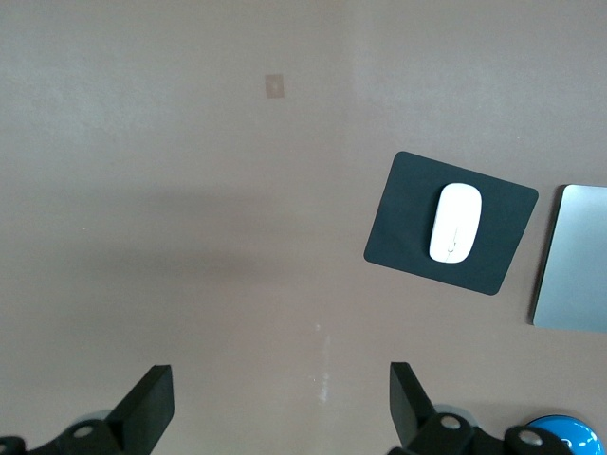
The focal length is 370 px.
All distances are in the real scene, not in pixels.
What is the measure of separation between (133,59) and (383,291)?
0.470m

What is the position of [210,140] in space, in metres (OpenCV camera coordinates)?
(-0.132, -0.125, 0.503)

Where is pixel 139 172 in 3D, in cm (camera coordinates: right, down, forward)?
(-23.5, -8.3, 51.6)

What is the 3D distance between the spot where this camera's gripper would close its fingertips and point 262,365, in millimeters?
442

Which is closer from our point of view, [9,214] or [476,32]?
[476,32]

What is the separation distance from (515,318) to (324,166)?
36.3 centimetres

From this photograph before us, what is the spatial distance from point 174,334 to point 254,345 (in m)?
0.127

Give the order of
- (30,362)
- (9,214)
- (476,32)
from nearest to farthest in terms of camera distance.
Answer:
1. (476,32)
2. (9,214)
3. (30,362)

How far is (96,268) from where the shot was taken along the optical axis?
550 millimetres

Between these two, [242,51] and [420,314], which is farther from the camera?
[420,314]

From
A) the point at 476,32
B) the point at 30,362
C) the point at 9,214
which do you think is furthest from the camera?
the point at 30,362

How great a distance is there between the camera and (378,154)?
49.8cm

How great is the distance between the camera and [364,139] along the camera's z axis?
495 millimetres

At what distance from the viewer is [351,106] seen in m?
0.486

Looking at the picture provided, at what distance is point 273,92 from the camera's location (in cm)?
48.5

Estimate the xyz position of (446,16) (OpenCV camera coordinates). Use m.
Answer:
(0.175, -0.270, 0.456)

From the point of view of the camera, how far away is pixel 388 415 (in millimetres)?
589

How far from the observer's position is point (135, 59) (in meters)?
0.482

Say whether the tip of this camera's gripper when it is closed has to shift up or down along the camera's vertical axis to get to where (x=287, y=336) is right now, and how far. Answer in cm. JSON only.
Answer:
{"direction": "down", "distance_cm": 10.0}

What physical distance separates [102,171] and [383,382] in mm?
525

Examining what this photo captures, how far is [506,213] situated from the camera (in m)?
0.510

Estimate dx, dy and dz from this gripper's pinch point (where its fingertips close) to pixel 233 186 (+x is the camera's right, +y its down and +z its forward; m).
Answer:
(-0.091, -0.126, 0.351)

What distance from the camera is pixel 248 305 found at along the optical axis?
0.555 meters

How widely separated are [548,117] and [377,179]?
23.6cm

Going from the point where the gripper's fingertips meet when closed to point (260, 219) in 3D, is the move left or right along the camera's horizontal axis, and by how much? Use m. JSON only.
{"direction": "left", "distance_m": 0.055}

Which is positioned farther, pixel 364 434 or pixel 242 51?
pixel 364 434

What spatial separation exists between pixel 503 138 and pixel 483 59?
0.347 feet
